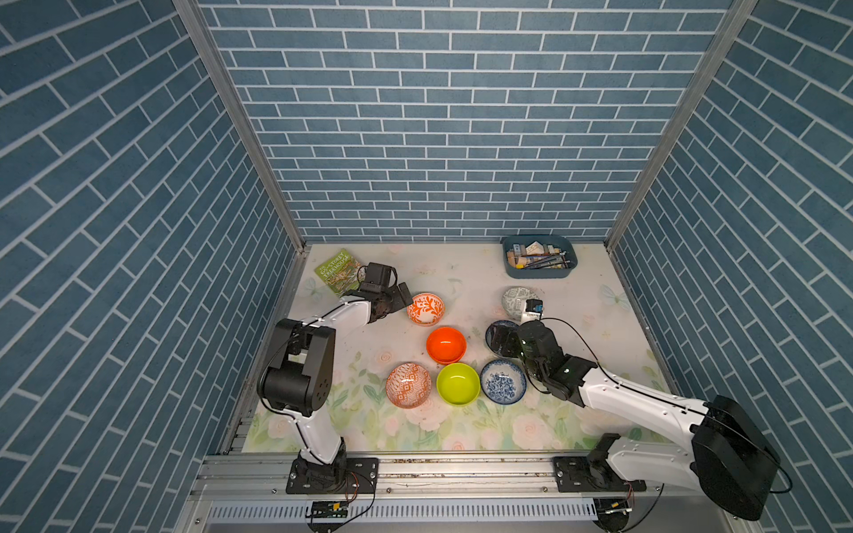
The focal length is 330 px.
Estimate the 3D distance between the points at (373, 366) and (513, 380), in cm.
39.1
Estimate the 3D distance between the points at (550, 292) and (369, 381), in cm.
64.2
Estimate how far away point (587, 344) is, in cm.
76.5
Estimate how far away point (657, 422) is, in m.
0.484
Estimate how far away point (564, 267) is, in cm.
114.2
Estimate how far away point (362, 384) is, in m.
0.894
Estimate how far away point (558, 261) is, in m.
1.152
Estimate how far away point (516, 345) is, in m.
0.755
